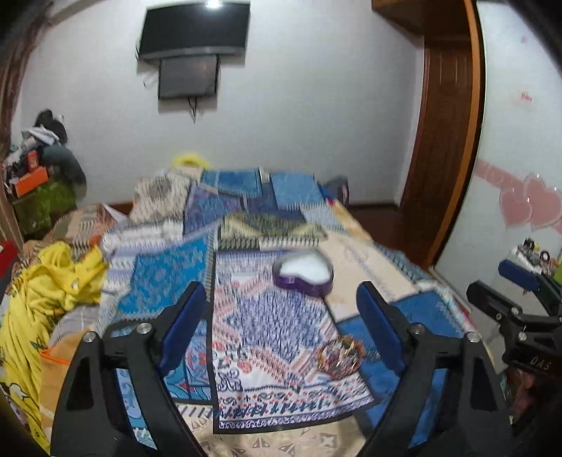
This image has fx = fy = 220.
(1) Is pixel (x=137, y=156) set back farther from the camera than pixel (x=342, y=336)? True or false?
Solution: true
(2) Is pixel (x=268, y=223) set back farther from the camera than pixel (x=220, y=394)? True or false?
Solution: true
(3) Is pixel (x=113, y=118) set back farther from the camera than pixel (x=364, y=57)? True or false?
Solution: false
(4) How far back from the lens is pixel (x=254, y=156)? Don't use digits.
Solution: one hundred fifty-two centimetres
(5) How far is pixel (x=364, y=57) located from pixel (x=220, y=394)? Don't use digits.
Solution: two hundred ten centimetres
